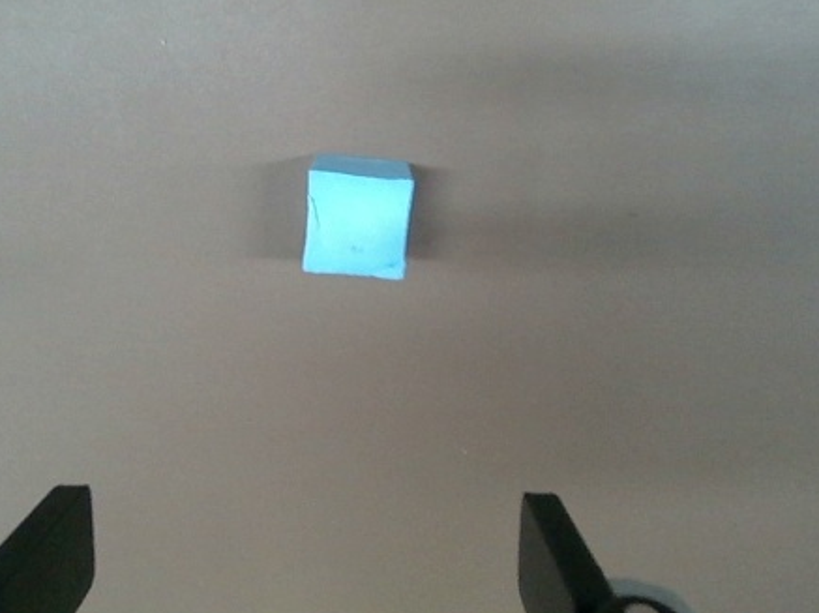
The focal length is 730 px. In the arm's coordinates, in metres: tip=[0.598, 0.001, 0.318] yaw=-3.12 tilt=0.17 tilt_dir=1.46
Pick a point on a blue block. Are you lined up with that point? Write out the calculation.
Blue block: pixel (358, 218)
Where the gripper would land: (344, 248)
Offset right in the image: about 0.008 m
Offset up in the image: about 0.018 m
Image right, in the arm's axes = (cos(yaw), sin(yaw)) = (cos(-3.12), sin(-3.12)) = (-1.000, -0.022)
Image up, in the arm's axes = (-sin(yaw), cos(yaw)) = (0.022, -1.000)
Move = offset right * image right + offset up * image up = 0.008 * (-1.000, -0.022) + 0.018 * (0.022, -1.000) = (-0.008, -0.018) m
Goal = tip + move = (0.598, 0.001) + (-0.008, -0.018) = (0.590, -0.017) m
Distance to move = sqrt((-0.008)^2 + (-0.018)^2) = 0.01970 m
Lined up (within 0.02 m)? 0.01970 < 0.02, so yes
